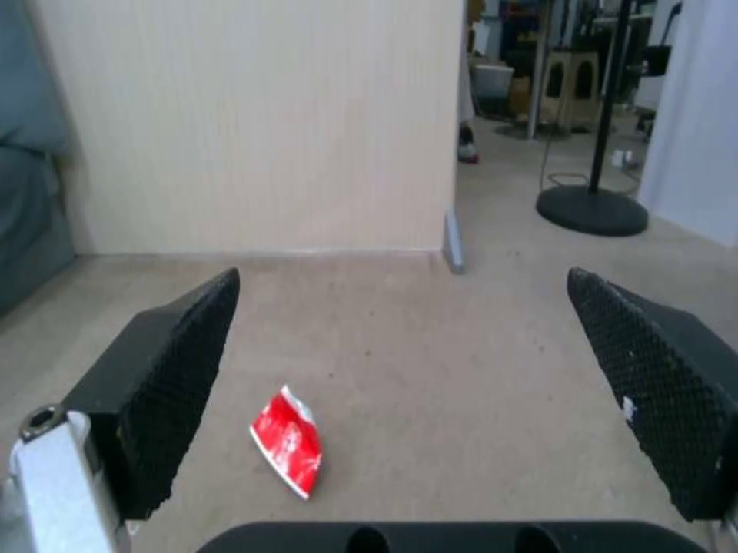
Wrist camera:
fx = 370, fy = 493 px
**What depth would a depth sensor at the camera report for the spot at (127,214)? Reply in plain English.**
Measured from the camera, the spot at (127,214) is 1.21 meters away.

**What's the depth to the spot at (451,97)? Reply in plain English.**
The depth of the spot at (451,97) is 1.07 meters.

**Find the distance between the spot at (649,67) and the camera. Reply in plain English.**
The z-distance from the camera to the spot at (649,67) is 2.64 meters.

